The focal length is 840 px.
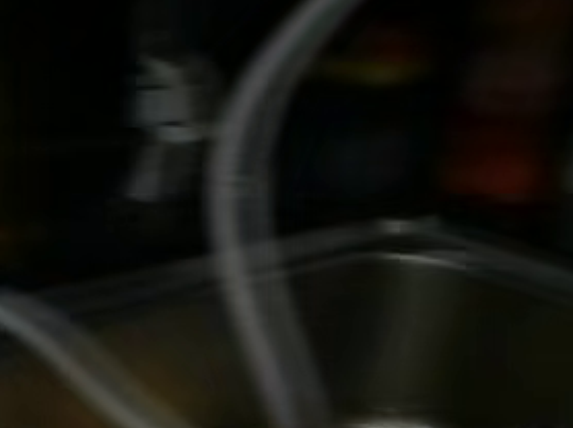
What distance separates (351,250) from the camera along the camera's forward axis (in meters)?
0.671

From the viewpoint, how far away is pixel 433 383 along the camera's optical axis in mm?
741

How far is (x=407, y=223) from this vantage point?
0.732 meters

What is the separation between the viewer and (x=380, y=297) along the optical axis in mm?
704

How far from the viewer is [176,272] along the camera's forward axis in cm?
54.8

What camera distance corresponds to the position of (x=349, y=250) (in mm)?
668

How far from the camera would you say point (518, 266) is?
71.3cm

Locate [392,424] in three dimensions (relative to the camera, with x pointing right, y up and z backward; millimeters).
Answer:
(94, -189, -732)

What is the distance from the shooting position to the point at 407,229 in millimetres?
725

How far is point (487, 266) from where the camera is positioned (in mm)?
720
